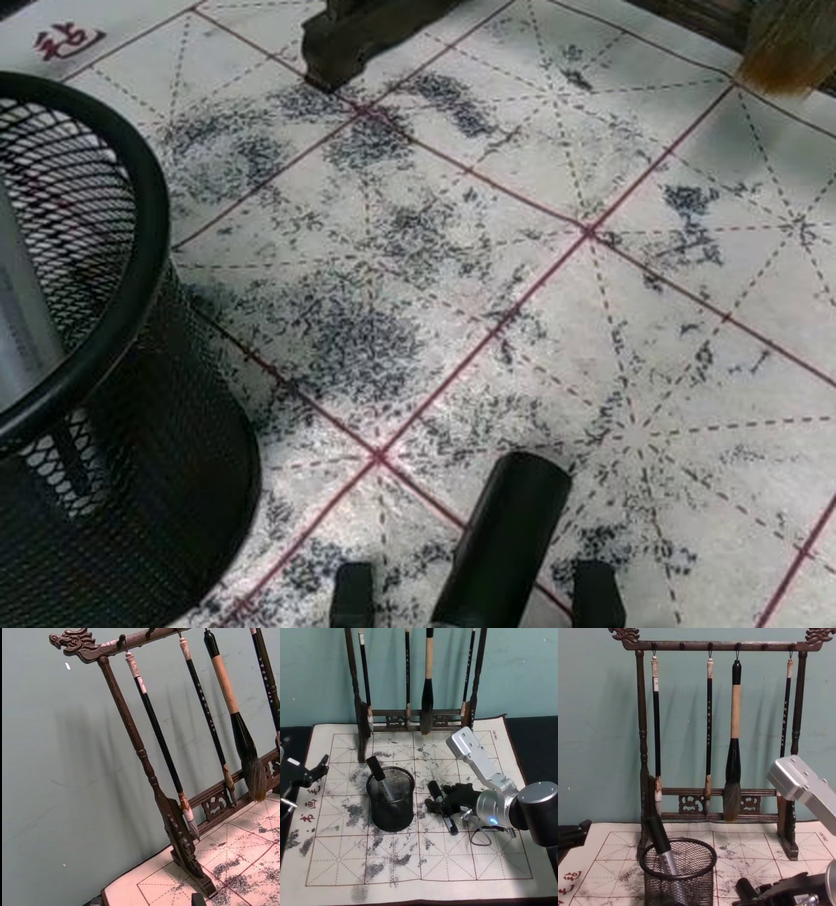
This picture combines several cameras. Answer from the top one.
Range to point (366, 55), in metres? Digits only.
0.287

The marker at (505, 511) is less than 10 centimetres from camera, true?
No.

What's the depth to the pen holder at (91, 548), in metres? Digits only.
0.136

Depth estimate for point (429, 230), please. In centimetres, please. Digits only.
24.2

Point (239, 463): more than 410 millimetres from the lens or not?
No.

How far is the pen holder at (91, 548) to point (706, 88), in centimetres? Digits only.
25.3

